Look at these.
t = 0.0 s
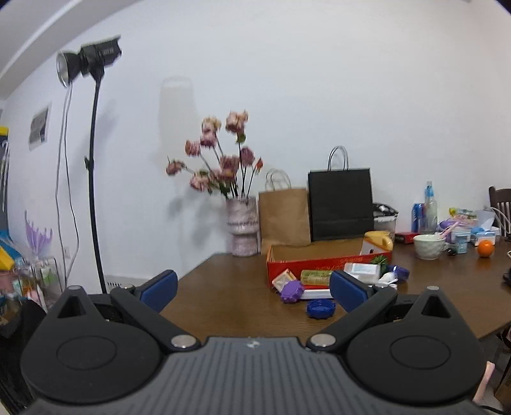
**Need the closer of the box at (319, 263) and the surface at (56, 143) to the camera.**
box at (319, 263)

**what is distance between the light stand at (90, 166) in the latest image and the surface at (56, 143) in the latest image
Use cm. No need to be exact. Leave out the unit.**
95

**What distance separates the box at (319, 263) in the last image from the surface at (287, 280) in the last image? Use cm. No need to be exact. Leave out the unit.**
10

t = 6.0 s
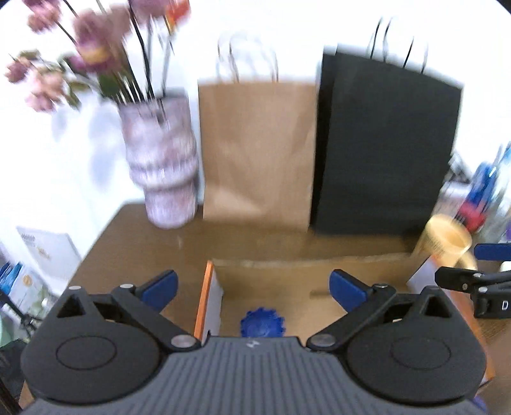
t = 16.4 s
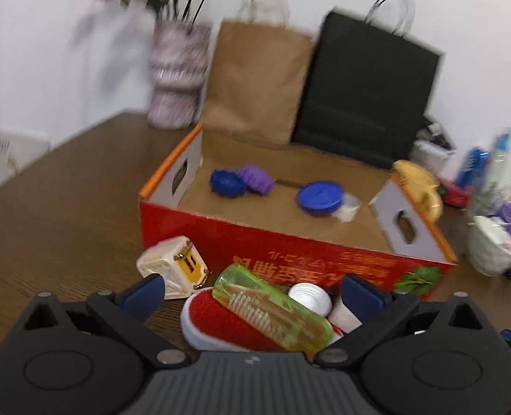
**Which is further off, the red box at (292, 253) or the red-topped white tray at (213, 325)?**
red box

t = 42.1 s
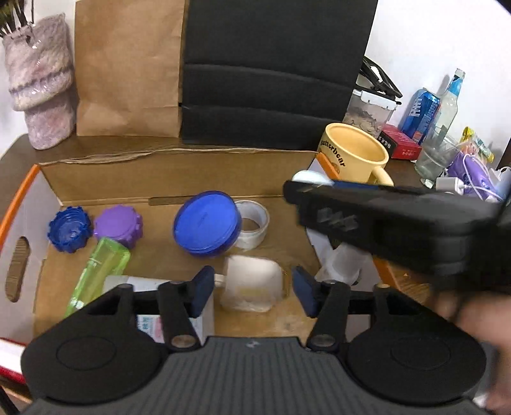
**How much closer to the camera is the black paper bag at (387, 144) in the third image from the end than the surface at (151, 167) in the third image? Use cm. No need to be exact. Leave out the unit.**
8

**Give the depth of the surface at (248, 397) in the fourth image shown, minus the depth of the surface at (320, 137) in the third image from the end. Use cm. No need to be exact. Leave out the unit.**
-33

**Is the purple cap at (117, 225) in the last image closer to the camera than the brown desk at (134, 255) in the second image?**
Yes

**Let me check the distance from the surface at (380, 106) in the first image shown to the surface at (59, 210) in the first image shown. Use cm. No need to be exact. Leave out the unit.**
204

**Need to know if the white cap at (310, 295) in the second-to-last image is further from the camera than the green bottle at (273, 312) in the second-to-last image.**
Yes

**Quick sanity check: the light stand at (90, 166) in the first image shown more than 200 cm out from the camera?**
No

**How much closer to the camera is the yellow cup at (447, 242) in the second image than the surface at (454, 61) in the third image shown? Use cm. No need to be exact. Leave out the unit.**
19

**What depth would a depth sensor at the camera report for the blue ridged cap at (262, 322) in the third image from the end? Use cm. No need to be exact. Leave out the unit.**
27

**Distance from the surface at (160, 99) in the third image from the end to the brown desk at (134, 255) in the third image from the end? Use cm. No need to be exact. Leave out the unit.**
27

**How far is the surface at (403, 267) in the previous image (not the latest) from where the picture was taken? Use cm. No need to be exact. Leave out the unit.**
25

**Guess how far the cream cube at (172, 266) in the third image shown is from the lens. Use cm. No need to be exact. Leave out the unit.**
20

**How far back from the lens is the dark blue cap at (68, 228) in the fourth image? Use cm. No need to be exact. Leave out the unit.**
19

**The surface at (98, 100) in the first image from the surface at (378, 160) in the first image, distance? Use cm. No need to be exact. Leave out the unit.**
163

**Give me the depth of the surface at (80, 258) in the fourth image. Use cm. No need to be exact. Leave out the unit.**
19

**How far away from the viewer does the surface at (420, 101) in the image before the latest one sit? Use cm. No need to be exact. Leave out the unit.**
46

